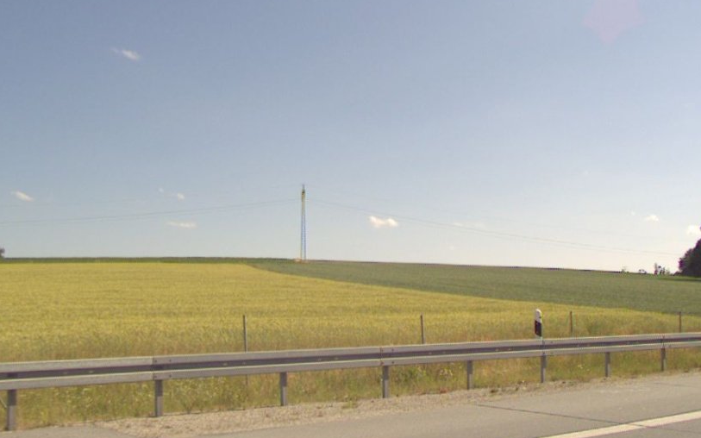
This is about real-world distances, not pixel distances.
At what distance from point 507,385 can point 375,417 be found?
17.3 ft

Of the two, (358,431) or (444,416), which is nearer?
(358,431)

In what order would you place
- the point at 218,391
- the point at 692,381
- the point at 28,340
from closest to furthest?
the point at 218,391
the point at 692,381
the point at 28,340

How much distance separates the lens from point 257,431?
364 inches

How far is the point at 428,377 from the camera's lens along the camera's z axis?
1633 cm

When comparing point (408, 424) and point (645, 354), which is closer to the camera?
point (408, 424)

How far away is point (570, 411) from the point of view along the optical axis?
1107cm

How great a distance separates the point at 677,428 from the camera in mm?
9796

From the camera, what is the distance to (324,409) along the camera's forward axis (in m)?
11.3

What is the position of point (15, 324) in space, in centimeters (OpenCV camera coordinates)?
(-1126, 341, 2821)

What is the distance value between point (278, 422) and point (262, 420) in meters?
0.30

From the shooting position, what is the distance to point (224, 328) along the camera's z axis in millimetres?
30362

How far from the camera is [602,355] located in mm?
20969

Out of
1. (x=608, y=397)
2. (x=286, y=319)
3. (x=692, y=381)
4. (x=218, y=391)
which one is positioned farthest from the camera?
(x=286, y=319)

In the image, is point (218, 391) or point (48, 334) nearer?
point (218, 391)

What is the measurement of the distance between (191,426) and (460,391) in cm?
585

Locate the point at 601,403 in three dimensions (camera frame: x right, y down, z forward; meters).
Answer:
(3.52, 2.49, 11.98)

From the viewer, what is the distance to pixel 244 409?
11742 millimetres

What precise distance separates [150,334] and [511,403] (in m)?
18.1

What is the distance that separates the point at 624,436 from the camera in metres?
9.17

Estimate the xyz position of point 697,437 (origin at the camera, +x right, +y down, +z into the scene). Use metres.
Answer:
(3.71, 2.25, 9.13)

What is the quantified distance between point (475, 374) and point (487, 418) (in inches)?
261

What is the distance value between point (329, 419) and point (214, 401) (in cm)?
410
